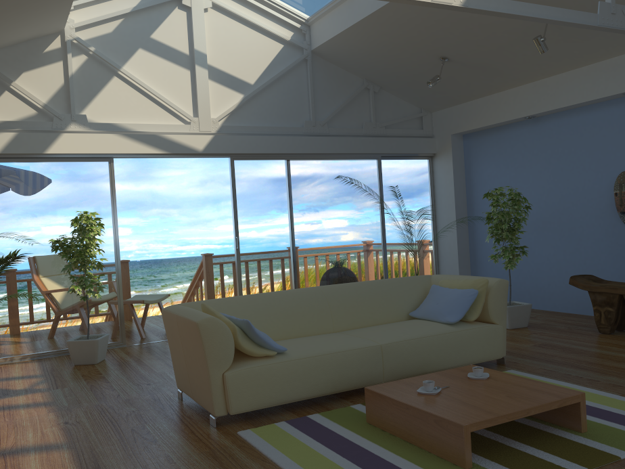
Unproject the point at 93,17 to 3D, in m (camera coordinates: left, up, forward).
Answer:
(2.26, 2.23, 6.14)

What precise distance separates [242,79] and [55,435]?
458cm

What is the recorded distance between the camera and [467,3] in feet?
10.6

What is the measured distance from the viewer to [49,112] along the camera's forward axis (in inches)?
233

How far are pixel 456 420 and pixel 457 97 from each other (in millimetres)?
5501

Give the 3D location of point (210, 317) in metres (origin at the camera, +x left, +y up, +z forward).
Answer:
(0.59, -0.48, 3.44)

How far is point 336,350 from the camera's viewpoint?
3.80 meters

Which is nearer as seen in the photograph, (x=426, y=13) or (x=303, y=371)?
(x=303, y=371)

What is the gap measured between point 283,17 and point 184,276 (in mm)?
7359

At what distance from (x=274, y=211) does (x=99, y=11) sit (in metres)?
2.82

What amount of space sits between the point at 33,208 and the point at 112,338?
1.54 meters

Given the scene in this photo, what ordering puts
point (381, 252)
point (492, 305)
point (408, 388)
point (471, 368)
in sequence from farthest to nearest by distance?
point (381, 252) > point (492, 305) > point (471, 368) > point (408, 388)

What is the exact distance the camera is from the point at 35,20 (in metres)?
5.36

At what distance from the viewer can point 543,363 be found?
4498mm

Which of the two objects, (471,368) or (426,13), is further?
(426,13)

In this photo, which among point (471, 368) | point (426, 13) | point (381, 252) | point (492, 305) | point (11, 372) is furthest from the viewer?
point (381, 252)

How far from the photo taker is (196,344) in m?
3.51

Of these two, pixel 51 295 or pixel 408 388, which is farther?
pixel 51 295

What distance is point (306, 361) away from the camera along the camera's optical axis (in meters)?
3.68

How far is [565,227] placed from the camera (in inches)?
260

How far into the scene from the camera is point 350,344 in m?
3.91

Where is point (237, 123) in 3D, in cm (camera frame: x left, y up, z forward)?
(86, 127, 687)

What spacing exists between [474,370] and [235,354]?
1.46 meters
